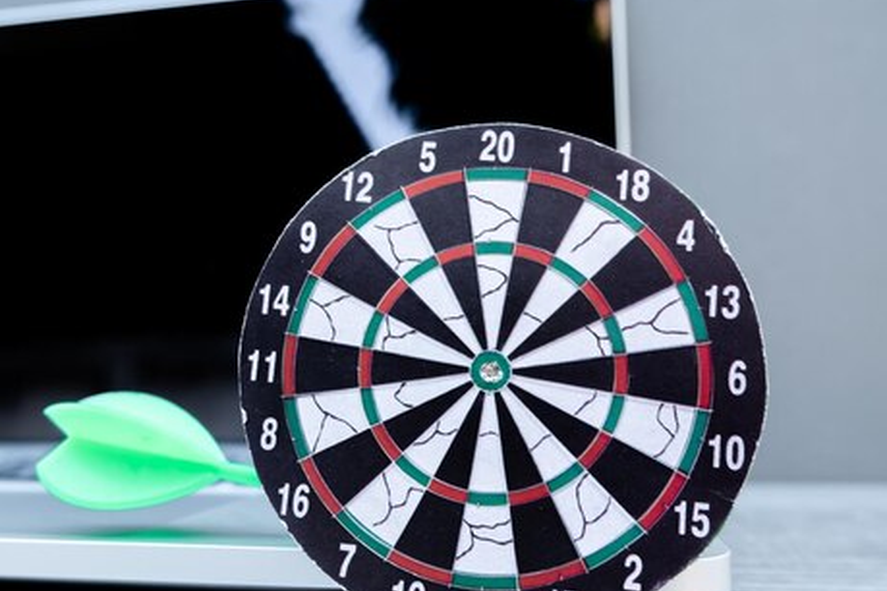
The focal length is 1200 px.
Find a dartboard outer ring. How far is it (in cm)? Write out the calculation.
Location: (528, 375)
Edges: (250, 309), (752, 452)
Apparent size = sqrt((752 - 250)^2 + (452 - 309)^2) = 522 px
True size ≈ 11.3 cm
Depth = focal length * true size / apparent size = 1200 * 11.3 / 522 = 26.0 cm
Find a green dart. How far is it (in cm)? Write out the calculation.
Location: (132, 452)
Edges: (45, 456), (254, 468)
Apparent size = sqrt((254 - 45)^2 + (468 - 456)^2) = 209 px
True size ≈ 5.0 cm
Depth = focal length * true size / apparent size = 1200 * 5.0 / 209 = 28.7 cm
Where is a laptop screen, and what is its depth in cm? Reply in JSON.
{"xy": [205, 167], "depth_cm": 48.0}
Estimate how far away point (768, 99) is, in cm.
53.9
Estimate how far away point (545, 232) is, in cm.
26.2
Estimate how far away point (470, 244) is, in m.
0.264
